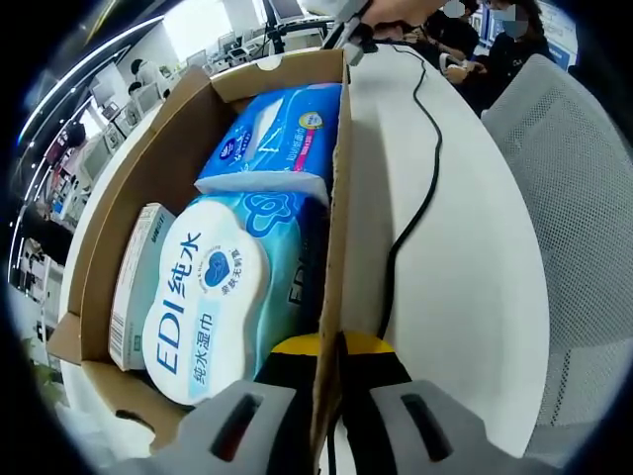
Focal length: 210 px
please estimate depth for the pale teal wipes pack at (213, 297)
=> I'd estimate 0.078 m.
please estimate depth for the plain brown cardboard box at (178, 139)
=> I'd estimate 0.135 m.
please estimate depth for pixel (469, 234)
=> I'd estimate 0.135 m.
